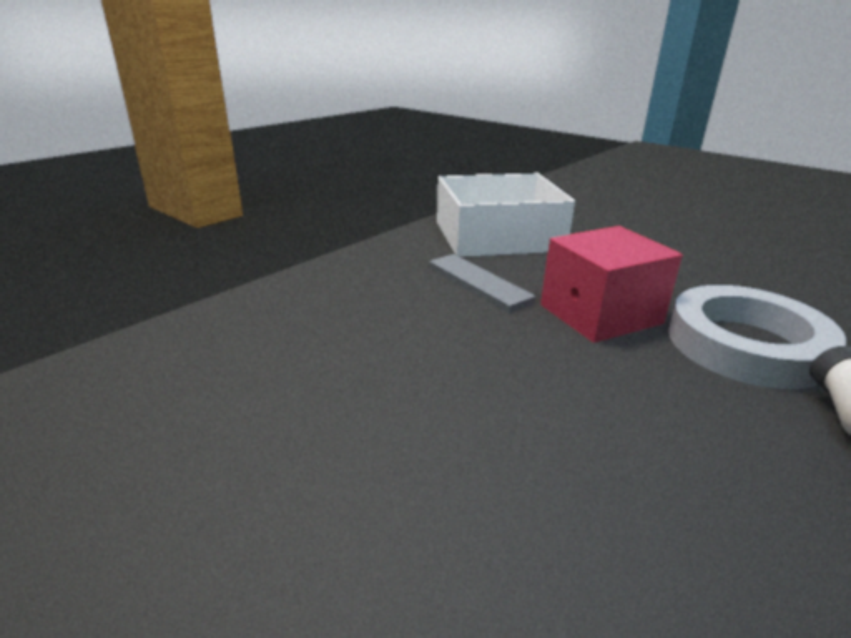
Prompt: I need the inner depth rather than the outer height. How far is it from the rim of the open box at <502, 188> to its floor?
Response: about 53 millimetres

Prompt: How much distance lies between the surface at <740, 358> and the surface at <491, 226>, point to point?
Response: about 265 millimetres

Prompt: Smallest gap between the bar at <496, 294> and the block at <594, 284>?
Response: about 6 millimetres

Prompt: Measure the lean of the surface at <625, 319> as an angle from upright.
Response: about 0°

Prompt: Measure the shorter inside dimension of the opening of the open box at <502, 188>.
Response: about 104 millimetres

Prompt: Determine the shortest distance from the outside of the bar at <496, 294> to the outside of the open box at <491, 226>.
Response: about 14 millimetres

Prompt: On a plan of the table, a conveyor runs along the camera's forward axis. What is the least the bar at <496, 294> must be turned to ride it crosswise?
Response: about 54°

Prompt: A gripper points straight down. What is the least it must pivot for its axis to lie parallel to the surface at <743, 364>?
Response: about 0°

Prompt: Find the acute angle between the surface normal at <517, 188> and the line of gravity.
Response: about 90°

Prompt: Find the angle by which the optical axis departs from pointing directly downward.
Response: about 61°

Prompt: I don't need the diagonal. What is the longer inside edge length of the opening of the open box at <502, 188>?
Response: about 117 millimetres

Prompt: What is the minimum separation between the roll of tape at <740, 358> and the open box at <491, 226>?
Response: about 155 millimetres

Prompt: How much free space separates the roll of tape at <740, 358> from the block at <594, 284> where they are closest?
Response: about 5 millimetres

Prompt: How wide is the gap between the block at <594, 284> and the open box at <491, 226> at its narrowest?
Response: about 95 millimetres

